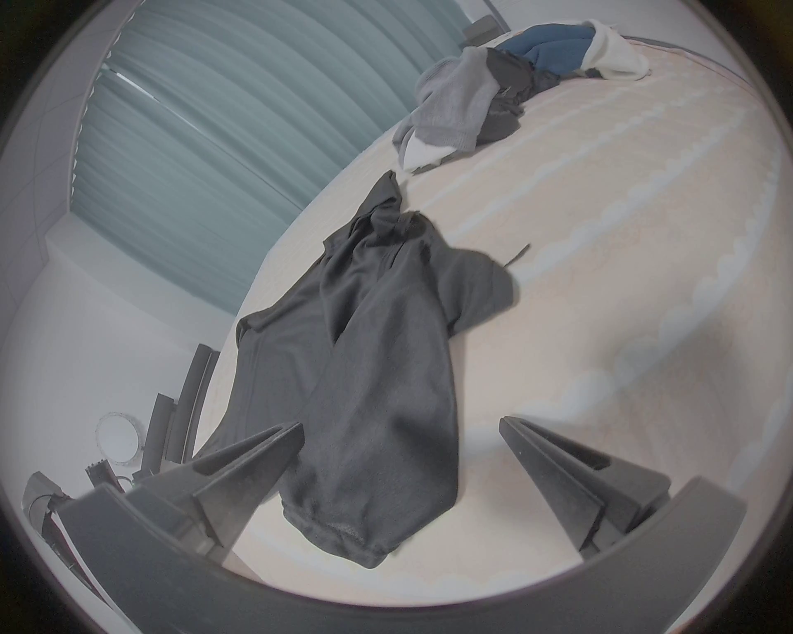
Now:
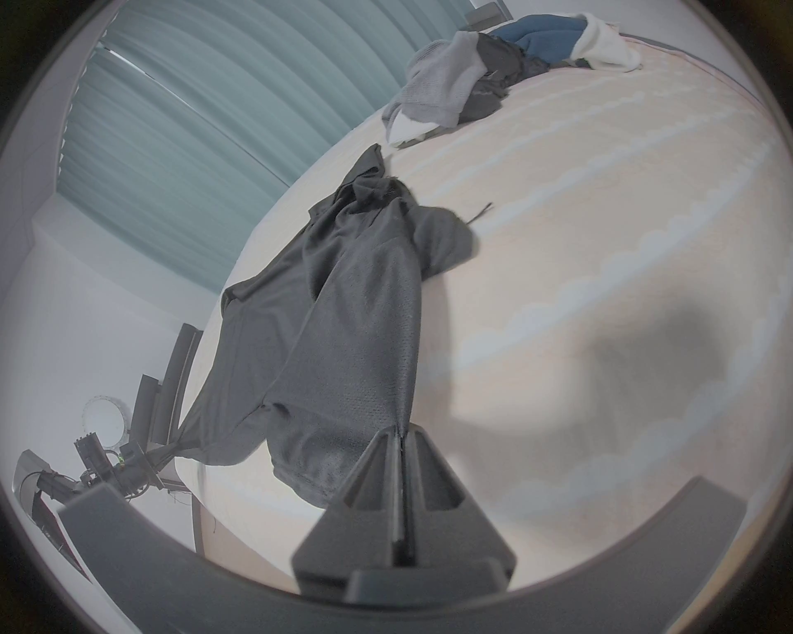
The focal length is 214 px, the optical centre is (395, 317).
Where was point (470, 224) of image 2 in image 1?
[507, 268]
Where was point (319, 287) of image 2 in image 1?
[339, 332]
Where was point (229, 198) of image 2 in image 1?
[242, 222]
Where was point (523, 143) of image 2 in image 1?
[553, 168]
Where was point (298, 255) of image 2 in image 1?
[314, 291]
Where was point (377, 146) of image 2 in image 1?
[391, 173]
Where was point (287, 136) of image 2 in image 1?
[297, 160]
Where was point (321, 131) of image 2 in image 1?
[329, 152]
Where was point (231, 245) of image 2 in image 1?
[245, 268]
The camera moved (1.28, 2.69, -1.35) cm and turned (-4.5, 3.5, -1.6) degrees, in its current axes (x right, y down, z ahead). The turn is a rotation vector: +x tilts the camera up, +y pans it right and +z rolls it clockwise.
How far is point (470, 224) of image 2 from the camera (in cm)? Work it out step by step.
Match in image 1: (507, 268)
Lens distortion: too large to triangulate
Estimated depth ≈ 14.0 cm
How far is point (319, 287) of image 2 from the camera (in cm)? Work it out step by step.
Match in image 1: (339, 332)
Lens distortion: small
Without the rotation = (339, 332) rotated by (4.5, -3.5, 1.6) degrees = (325, 314)
Parallax in y = 314 - 287 = 27 px
Pixels from centre = 314 - 317 = -3 px
Depth = (focal length · move down - pixels from centre · move ahead) / parallax = (214 · 2.69 - (-3) · (-1.35)) / 27 = (575.66 - 4.05) / 27 = 571.61 / 27 = 21.2 cm
